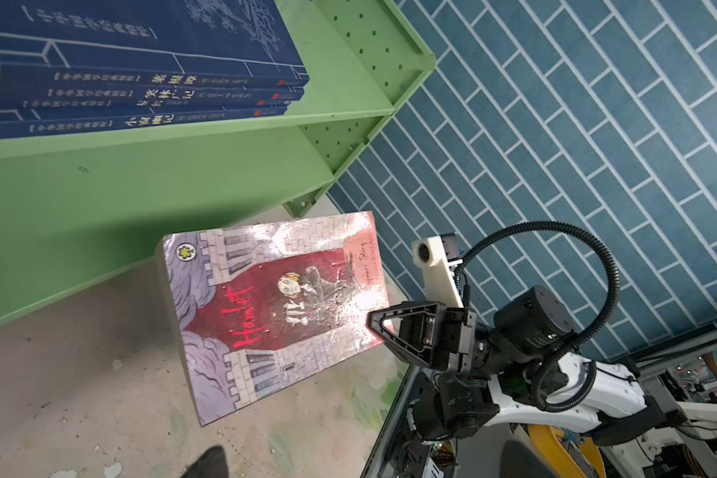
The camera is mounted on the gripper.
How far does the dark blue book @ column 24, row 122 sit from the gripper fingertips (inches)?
6
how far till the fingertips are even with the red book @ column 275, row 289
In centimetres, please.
19
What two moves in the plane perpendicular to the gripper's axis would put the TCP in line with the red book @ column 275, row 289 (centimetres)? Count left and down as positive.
7, 7
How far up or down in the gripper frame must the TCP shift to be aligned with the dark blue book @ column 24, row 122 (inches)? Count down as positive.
-3
